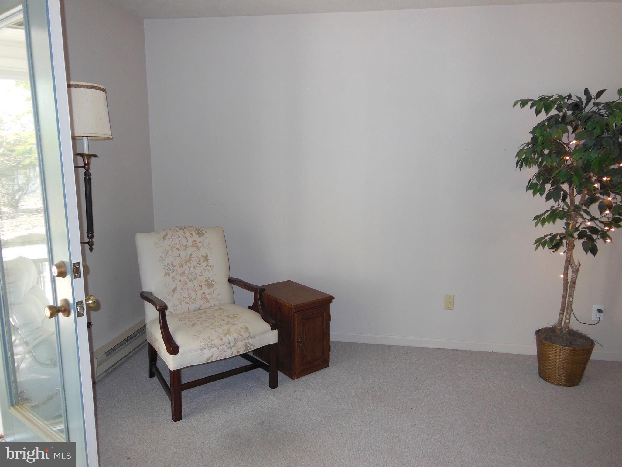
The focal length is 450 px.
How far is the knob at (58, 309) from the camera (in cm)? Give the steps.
Edge pixels: (44, 309), (71, 309)
True size ≈ 9.5 cm
Size in the image = 71 - 44 = 27 px
Depth = focal length · true size / size in the image = 450 · 9.5 / 27 = 158.3 cm
